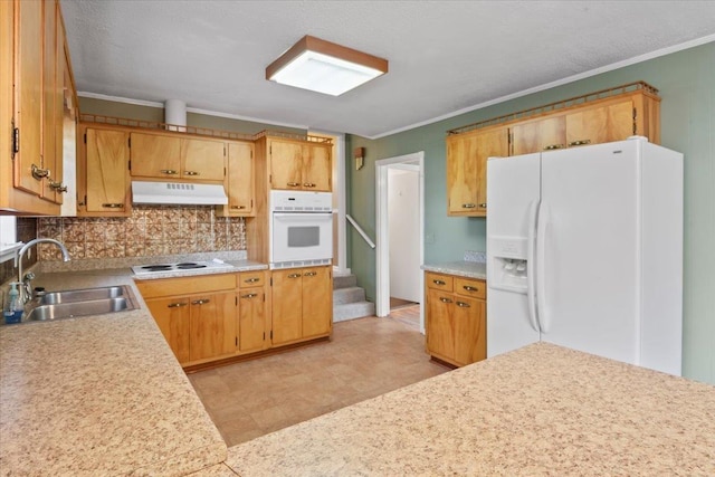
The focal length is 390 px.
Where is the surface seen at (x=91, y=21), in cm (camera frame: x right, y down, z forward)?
(-154, -125, 226)

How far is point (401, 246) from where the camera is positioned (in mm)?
6297

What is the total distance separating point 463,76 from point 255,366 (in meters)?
3.02

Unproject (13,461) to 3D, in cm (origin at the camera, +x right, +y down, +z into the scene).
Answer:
(-60, 39, 69)

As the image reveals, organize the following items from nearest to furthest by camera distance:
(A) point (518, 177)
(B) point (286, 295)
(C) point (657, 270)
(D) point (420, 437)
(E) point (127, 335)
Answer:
(D) point (420, 437) → (E) point (127, 335) → (C) point (657, 270) → (A) point (518, 177) → (B) point (286, 295)

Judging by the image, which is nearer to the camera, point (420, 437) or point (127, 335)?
point (420, 437)

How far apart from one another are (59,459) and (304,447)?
1.43ft

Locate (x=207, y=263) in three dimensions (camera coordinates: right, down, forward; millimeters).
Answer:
(-1455, 238, 3781)

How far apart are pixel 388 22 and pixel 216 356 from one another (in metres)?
2.95

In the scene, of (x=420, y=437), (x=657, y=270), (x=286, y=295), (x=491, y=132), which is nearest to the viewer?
(x=420, y=437)

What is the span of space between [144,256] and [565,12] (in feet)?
12.3

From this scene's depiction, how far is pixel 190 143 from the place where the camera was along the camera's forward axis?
3.58 m

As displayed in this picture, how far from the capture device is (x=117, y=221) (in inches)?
140

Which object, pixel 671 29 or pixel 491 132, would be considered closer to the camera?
pixel 671 29

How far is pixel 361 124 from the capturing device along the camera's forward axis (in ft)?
14.9

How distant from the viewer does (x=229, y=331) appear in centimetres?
352

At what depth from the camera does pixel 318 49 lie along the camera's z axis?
2.40m

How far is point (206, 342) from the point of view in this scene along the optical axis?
134 inches

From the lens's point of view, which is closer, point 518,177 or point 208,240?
point 518,177

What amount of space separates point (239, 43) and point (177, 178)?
1530 millimetres

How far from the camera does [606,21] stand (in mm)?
2230

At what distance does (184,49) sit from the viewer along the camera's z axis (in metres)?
2.60

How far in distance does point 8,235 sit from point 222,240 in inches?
73.9
